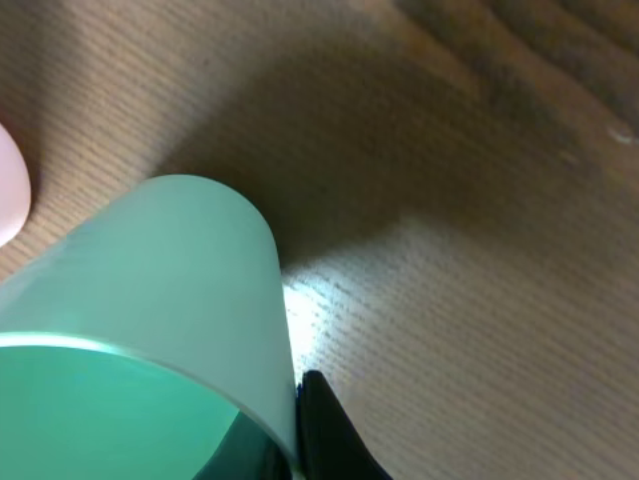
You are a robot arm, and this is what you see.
<question>Guess how far the point at (630, 46) is from the lens.</question>
<answer>113 mm</answer>
<question>camera to the point at (199, 116) distance pls</question>
<answer>135 mm</answer>
<question>Of the point at (35, 243) and the point at (518, 36), which is a longer way from the camera?</question>
<answer>The point at (35, 243)</answer>
<question>Order the point at (451, 112) and the point at (390, 400) by distance to the camera: which is closest?</question>
<answer>The point at (451, 112)</answer>
